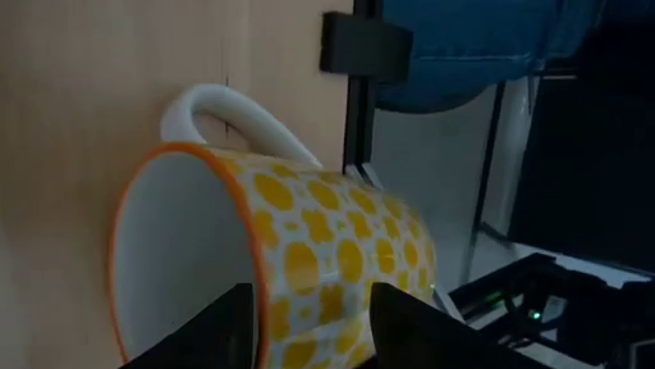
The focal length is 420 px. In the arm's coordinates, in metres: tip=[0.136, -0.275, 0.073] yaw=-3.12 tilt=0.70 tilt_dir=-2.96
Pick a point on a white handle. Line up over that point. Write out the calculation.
White handle: pixel (213, 99)
Spot straight below the gripper: (317, 303)
Gap right in the picture ~ 0.014 m, ignoring height (the point only appears left of the landing spot because of the viewpoint)
Gap up in the picture ~ 0.056 m
Picture right, in the arm's axes = (cos(yaw), sin(yaw)) = (cos(-3.12), sin(-3.12)) = (-1.000, -0.022)
Picture up, in the arm's axes = (-sin(yaw), cos(yaw)) = (0.022, -1.000)
Move = gap right * picture right + gap up * picture up = 0.014 * (-1.000, -0.022) + 0.056 * (0.022, -1.000) = (-0.013, -0.056) m
Goal = tip + move = (0.136, -0.275) + (-0.013, -0.056) = (0.123, -0.331) m
Distance to move = sqrt((-0.013)**2 + (-0.056)**2) = 0.057 m
Already lined up (within 0.02 m)? 0.057 >= 0.02, so no
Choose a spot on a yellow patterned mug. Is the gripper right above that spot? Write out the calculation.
Yellow patterned mug: pixel (260, 238)
Spot straight below the gripper: (317, 303)
Gap right in the picture ~ -0.018 m
Gap up in the picture ~ 0.020 m
Picture right, in the arm's axes = (cos(yaw), sin(yaw)) = (cos(-3.12), sin(-3.12)) = (-1.000, -0.022)
Picture up, in the arm's axes = (-sin(yaw), cos(yaw)) = (0.022, -1.000)
Move = gap right * picture right + gap up * picture up = -0.018 * (-1.000, -0.022) + 0.020 * (0.022, -1.000) = (0.018, -0.020) m
Goal = tip + move = (0.136, -0.275) + (0.018, -0.020) = (0.154, -0.295) m
Distance to move = sqrt(0.018**2 + (-0.020)**2) = 0.027 m
Lined up (within 0.02 m)? 0.027 >= 0.02, so no
